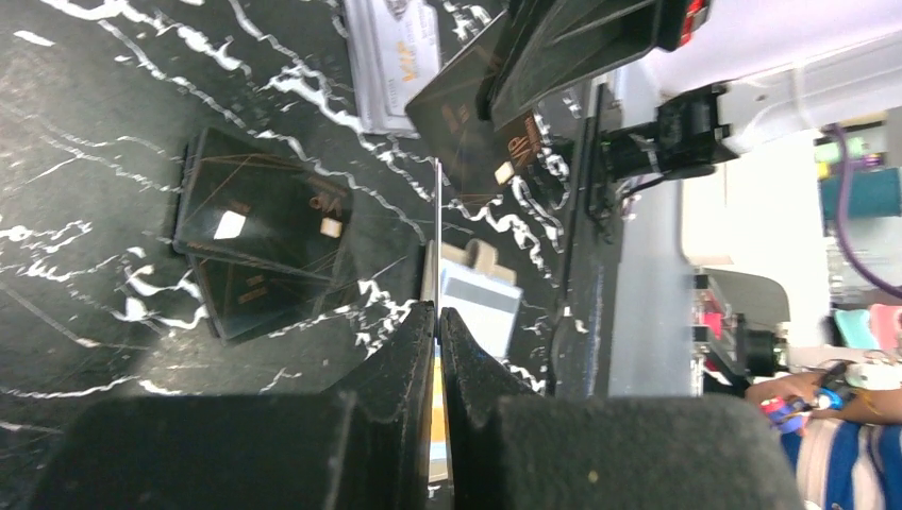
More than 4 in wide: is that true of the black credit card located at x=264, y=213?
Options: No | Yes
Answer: No
